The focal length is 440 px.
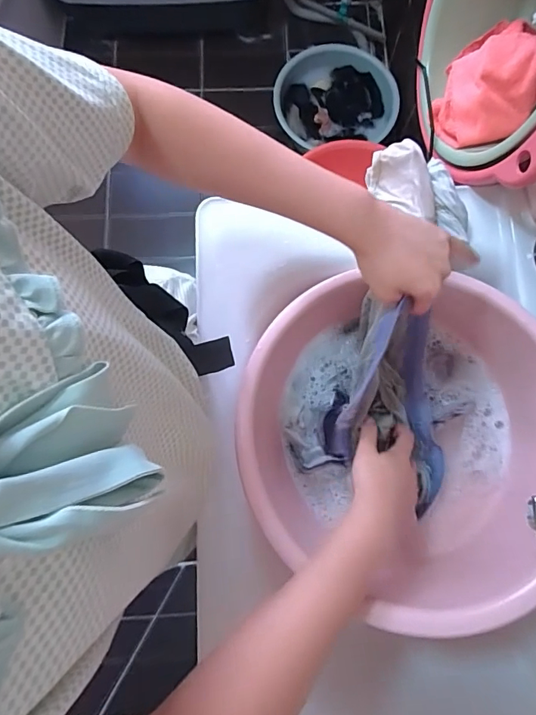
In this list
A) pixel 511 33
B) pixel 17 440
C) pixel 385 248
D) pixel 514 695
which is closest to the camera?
pixel 17 440

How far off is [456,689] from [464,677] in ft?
0.054

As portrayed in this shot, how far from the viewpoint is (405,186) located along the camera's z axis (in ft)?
1.505

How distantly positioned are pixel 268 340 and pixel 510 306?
0.272 metres

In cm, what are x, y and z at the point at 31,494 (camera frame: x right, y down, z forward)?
(-9.1, 5.0, 19.0)

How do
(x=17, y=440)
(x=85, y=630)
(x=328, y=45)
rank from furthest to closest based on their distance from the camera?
(x=328, y=45)
(x=85, y=630)
(x=17, y=440)

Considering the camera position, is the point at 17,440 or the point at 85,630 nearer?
the point at 17,440

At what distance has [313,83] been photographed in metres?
1.388

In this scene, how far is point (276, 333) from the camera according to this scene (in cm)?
50.8

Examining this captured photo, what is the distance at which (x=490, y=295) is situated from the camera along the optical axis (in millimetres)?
474

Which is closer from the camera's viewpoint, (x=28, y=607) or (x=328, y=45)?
(x=28, y=607)

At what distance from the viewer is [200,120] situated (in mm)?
317

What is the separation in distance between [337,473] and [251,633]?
0.228 m

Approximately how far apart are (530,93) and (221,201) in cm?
41.3

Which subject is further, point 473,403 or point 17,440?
point 473,403

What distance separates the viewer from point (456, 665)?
575mm

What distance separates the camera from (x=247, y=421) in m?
0.479

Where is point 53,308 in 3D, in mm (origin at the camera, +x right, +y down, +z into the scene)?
(-102, -27, 219)

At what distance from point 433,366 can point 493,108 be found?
1.104ft

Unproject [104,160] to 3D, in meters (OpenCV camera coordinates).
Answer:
(-0.111, -0.137, 0.291)

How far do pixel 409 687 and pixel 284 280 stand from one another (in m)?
0.490

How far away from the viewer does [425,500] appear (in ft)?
1.734

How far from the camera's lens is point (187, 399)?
367 mm
